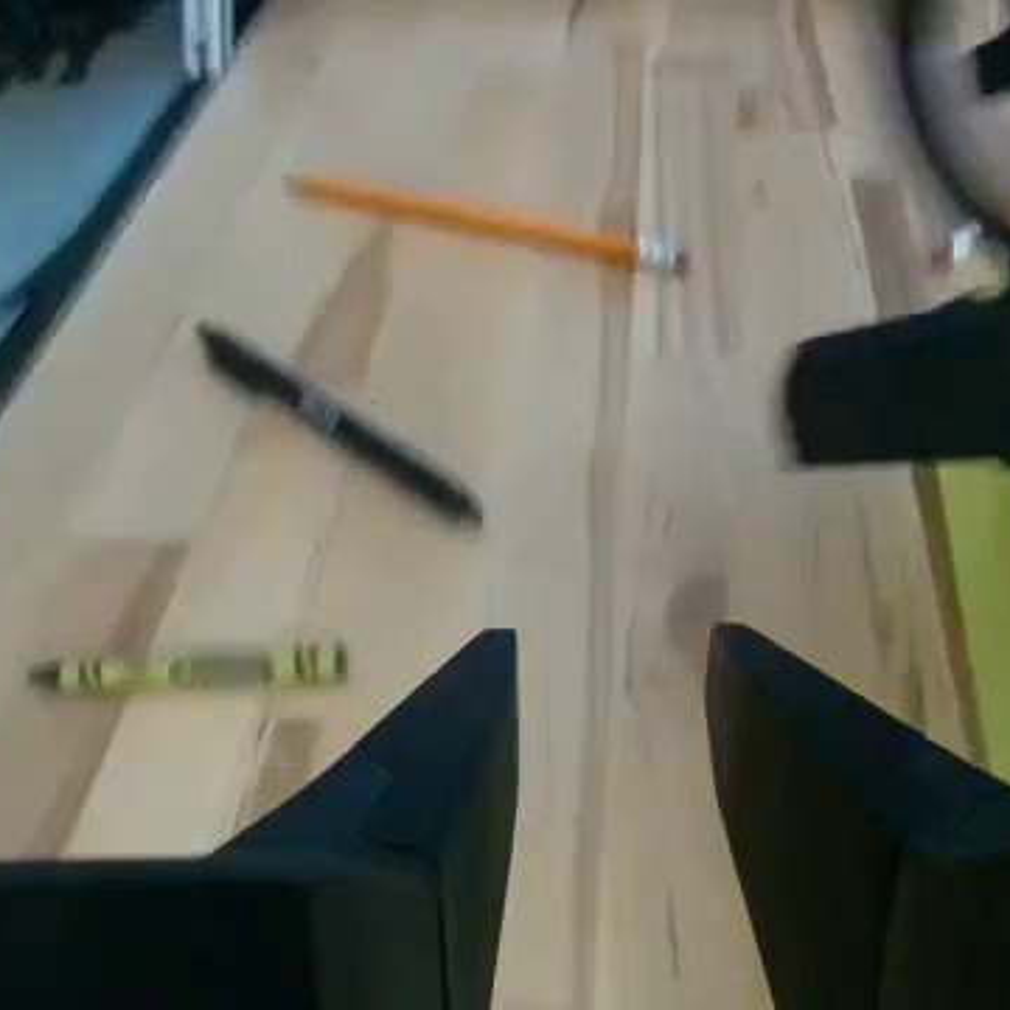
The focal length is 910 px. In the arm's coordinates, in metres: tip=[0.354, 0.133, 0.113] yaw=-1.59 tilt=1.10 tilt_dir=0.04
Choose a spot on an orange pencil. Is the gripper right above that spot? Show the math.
Orange pencil: at (632, 251)
Spot straight below the gripper: (639, 965)
Gap right in the image ≈ 0.019 m
Gap up in the image ≈ 0.255 m
Image right, in the arm's axes = (cos(yaw), sin(yaw)) = (cos(-1.59), sin(-1.59)) = (-0.019, -1.000)
Image up, in the arm's axes = (-sin(yaw), cos(yaw)) = (1.000, -0.019)
Move = gap right × image right + gap up × image up = 0.019 × (-0.019, -1.000) + 0.255 × (1.000, -0.019) = (0.255, -0.024) m
New position = tip + move = (0.354, 0.133) + (0.255, -0.024) = (0.609, 0.109) m
Length of the move = √(0.255² + (-0.024)²) = 0.256 m
Lined up (within 0.02 m)? 0.256 ≥ 0.02, so no
